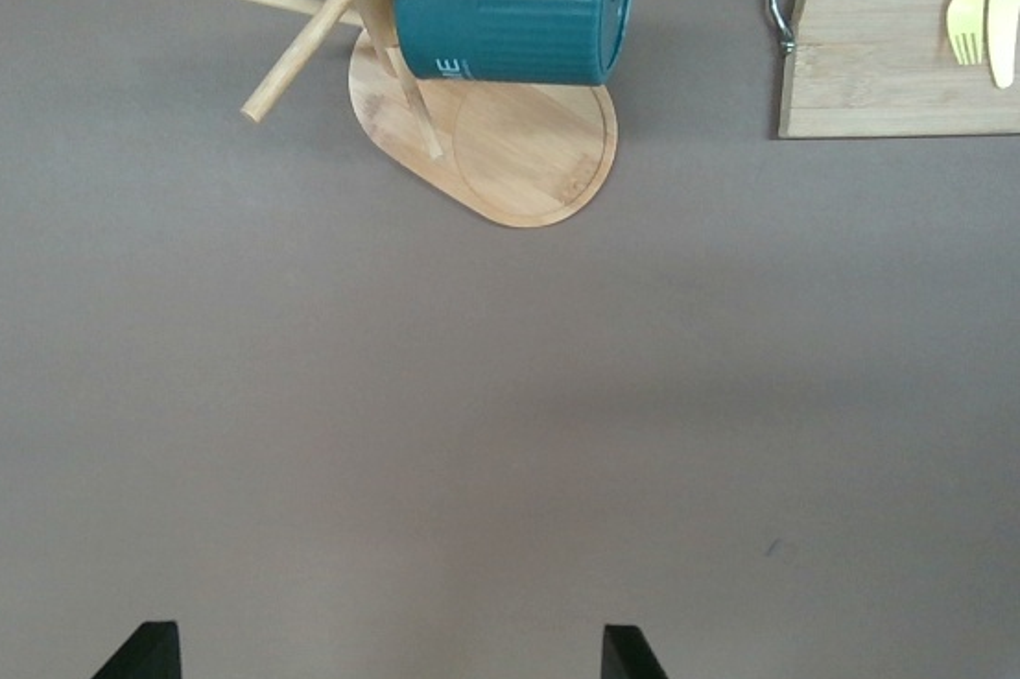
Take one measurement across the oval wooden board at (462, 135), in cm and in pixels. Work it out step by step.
Real span ≈ 20.6 cm
Edges: (354, 111), (610, 169)
Span in the image = √((610 - 354)² + (169 - 111)²) = 262 px
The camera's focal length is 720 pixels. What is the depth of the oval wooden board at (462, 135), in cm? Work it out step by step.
Distance = focal length × real span / span in the image = 720 × 20.6 / 262 = 56.6 cm
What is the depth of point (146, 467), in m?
0.641
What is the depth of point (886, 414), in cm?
62.6
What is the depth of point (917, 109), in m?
0.548
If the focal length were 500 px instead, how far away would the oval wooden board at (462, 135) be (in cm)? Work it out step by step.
Distance = focal length × real span / span in the image = 500 × 20.6 / 262 = 39.3 cm
